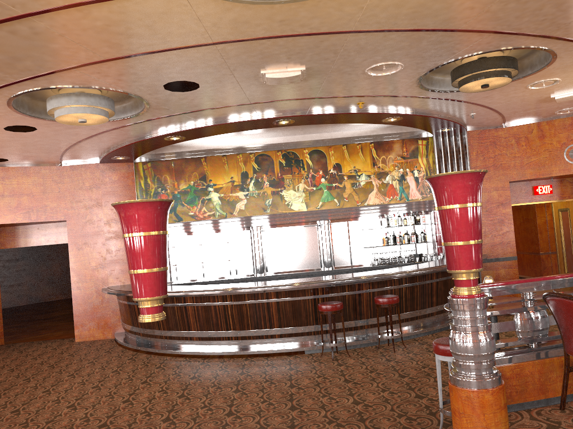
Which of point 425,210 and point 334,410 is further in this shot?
point 425,210

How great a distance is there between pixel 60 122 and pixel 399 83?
4.41m

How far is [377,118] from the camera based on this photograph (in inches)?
323

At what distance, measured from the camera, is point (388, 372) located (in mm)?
5916

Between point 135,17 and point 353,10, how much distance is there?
183cm

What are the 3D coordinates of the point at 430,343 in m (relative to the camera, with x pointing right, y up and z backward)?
(2.09, -1.77, -7.21)

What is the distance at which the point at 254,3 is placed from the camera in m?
3.94

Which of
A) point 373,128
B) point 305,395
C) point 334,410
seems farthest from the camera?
point 373,128

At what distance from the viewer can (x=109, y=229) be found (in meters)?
10.0

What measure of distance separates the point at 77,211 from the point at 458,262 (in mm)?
8757

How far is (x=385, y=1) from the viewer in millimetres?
4131

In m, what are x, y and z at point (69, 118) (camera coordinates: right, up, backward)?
(-2.72, 1.29, -6.20)

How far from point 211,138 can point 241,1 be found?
605cm

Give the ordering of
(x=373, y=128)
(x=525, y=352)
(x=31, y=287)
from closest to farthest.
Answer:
(x=525, y=352) < (x=373, y=128) < (x=31, y=287)

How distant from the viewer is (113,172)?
1014 cm

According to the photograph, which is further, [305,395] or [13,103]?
[13,103]

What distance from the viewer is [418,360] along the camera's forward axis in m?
6.34

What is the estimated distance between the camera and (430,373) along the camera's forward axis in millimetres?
5727

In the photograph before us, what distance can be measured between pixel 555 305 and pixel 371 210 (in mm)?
7125

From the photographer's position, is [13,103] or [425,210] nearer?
[13,103]

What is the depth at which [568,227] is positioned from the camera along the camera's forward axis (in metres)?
11.0

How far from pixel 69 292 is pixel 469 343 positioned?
20.9 meters

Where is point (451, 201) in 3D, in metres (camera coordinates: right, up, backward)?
(1.01, 0.12, -3.03)
